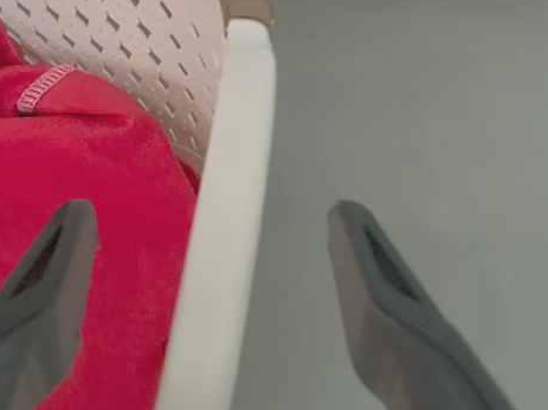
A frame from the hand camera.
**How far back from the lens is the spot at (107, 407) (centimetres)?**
about 19 cm

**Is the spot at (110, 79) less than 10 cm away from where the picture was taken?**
no

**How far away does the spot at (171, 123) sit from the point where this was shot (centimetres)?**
about 20 cm

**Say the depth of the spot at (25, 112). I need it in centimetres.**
about 19 cm

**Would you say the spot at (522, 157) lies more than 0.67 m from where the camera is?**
no

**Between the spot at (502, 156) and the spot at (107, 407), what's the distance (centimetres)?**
about 19 cm

